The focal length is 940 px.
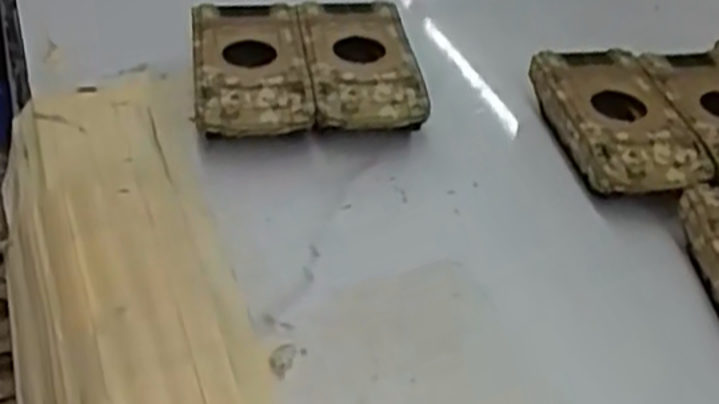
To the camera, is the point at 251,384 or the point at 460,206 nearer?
the point at 251,384

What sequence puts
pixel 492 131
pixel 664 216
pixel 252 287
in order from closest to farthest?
1. pixel 252 287
2. pixel 664 216
3. pixel 492 131

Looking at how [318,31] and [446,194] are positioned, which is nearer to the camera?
[446,194]

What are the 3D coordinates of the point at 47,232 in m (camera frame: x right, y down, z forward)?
(-0.118, 0.012, 0.360)

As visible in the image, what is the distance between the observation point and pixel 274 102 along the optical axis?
0.400 m

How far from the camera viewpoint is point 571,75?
43.0 centimetres

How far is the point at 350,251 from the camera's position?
0.367 meters

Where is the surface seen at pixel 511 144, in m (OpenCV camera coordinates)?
(0.069, -0.026, 0.426)

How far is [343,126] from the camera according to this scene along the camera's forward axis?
1.319ft

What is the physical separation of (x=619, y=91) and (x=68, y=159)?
242mm

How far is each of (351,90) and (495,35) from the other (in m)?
0.550

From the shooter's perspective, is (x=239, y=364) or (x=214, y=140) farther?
(x=214, y=140)

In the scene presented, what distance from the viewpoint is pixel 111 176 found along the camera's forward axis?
37.7 centimetres

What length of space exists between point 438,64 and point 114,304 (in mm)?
209

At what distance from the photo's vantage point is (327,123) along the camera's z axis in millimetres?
403

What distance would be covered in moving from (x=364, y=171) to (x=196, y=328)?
0.376 feet

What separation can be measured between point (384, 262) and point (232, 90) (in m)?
0.103

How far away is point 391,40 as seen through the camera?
44.1cm

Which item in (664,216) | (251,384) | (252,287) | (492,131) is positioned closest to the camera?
(251,384)

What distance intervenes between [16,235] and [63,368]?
3.08 inches

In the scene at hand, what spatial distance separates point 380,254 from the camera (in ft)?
1.204

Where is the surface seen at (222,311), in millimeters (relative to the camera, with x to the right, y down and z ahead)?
(-48, 38, 331)

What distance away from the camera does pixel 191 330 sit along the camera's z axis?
319 mm
